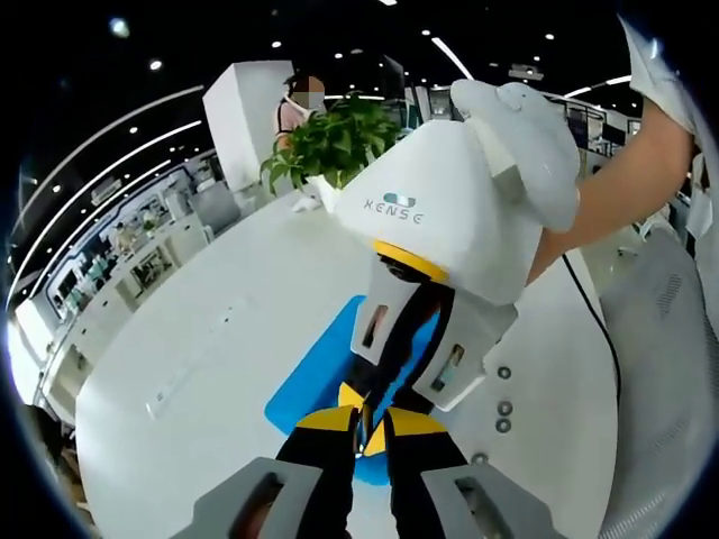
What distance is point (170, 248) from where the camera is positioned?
1840 mm

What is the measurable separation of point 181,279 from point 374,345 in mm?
788

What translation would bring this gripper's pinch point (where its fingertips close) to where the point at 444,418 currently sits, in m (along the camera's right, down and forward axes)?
(0.067, 0.066, 0.081)

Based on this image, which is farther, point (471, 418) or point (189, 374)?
point (189, 374)

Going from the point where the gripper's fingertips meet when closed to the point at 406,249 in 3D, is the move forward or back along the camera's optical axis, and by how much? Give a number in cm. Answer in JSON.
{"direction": "back", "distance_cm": 4.9}

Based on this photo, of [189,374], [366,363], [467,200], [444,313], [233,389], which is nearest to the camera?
[467,200]

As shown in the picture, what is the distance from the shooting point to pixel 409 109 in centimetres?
144.3

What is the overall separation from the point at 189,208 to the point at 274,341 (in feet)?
9.286

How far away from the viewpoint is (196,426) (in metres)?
0.219

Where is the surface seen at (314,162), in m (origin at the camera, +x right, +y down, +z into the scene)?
(-0.140, -0.313, 0.509)

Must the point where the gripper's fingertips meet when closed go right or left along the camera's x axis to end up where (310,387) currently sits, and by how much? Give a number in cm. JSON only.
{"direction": "left", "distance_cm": 6.5}

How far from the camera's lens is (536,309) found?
0.265 metres

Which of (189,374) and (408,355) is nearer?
(408,355)

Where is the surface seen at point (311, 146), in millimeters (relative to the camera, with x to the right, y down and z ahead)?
(-146, -354, 495)

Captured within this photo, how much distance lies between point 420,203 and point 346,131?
52.6 centimetres

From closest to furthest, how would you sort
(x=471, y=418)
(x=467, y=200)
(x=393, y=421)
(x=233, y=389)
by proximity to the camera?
(x=467, y=200)
(x=393, y=421)
(x=471, y=418)
(x=233, y=389)

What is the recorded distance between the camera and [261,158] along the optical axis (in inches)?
89.23

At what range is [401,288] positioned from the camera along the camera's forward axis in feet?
0.426

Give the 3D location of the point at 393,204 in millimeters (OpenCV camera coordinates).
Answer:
(6, -24, 64)

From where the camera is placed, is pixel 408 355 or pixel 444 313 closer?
pixel 444 313

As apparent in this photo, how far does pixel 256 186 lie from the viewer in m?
2.231

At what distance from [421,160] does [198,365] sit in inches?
16.75

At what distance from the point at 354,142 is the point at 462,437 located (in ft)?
1.986

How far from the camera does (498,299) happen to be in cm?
7.5

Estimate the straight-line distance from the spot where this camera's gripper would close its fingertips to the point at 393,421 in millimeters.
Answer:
20

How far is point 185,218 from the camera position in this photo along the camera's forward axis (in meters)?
1.782

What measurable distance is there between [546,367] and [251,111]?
10.275 ft
